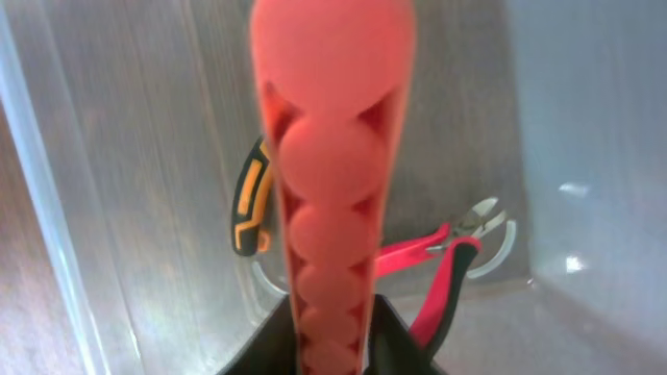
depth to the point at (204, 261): 199mm
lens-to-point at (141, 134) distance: 192mm
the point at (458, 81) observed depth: 180mm
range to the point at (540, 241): 186mm
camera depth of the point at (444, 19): 176mm
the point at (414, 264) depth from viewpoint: 185mm
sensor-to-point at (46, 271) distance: 207mm
